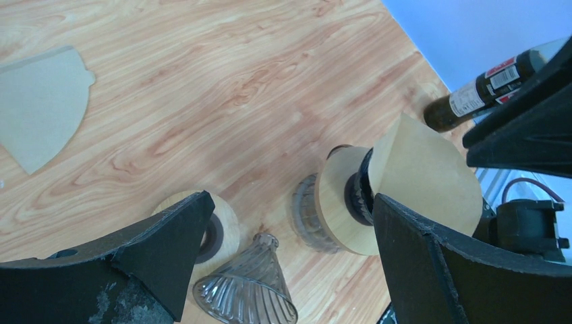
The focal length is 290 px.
How far do I need to slide sideways to line up with the brown paper coffee filter at (x=419, y=172)? Right by 98 millimetres.
remaining fingertip advance to the brown paper coffee filter at (x=419, y=172)? About 54 millimetres.
